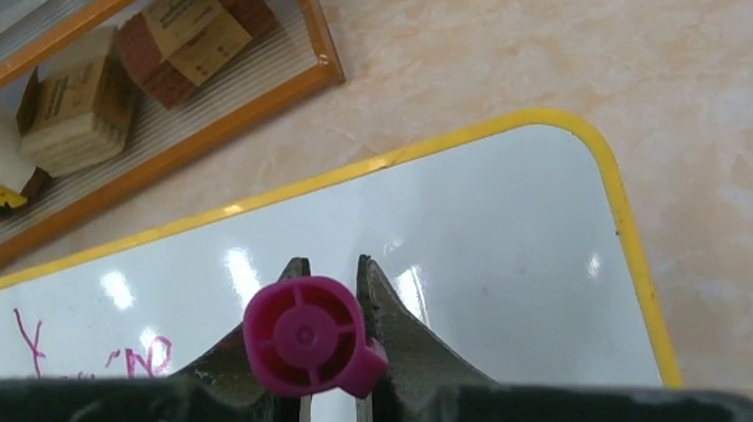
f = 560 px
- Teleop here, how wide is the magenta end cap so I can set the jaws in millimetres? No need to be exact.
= 17
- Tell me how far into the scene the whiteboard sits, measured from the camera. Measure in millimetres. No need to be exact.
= 196
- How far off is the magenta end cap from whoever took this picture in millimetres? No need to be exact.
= 78
